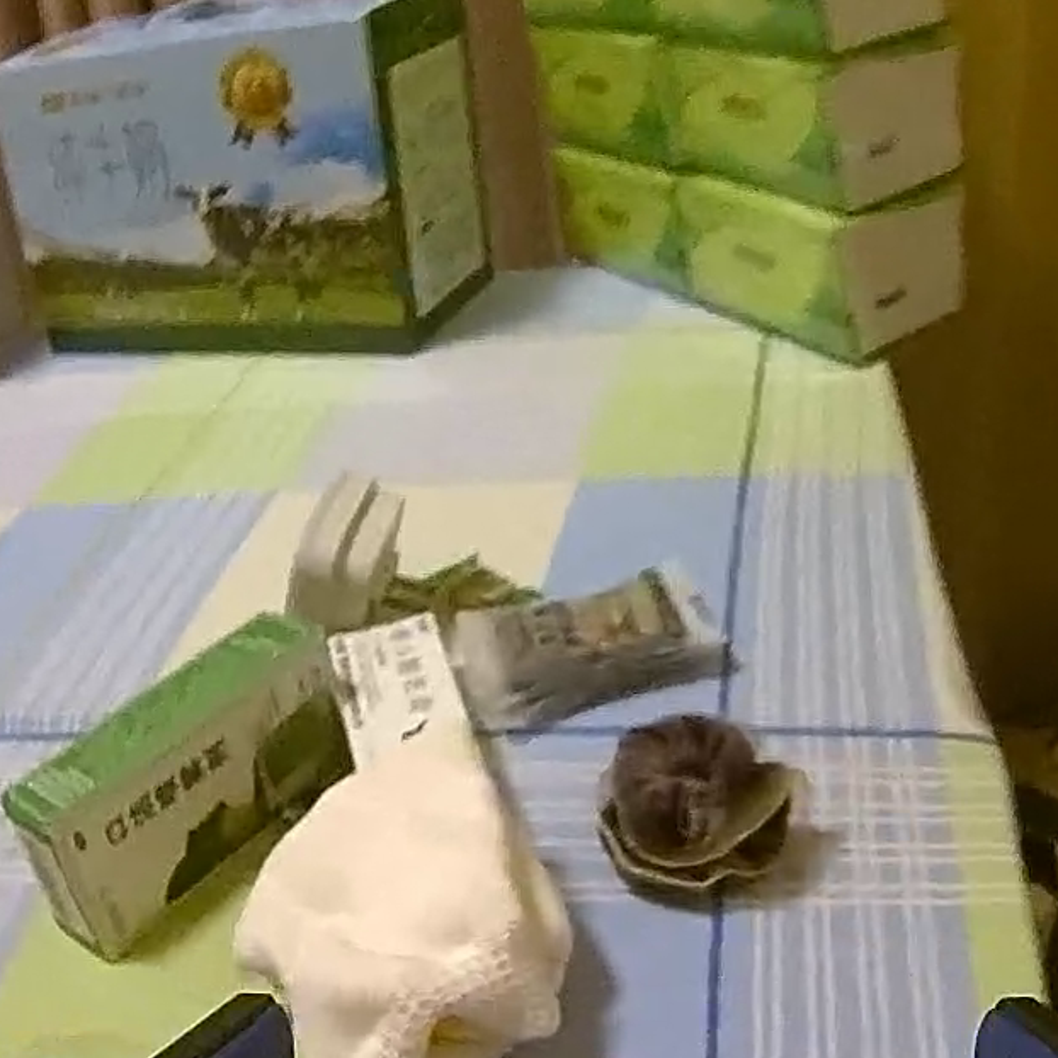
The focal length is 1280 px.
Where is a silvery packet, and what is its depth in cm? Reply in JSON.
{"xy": [596, 642], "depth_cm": 44.0}
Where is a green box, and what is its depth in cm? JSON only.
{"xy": [177, 779], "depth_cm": 37.1}
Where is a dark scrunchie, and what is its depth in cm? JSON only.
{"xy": [693, 803], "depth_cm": 36.2}
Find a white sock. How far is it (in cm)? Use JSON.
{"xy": [407, 917], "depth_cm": 31.1}
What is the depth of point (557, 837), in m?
0.400
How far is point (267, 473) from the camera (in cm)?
60.4
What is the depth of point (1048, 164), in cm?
71.8
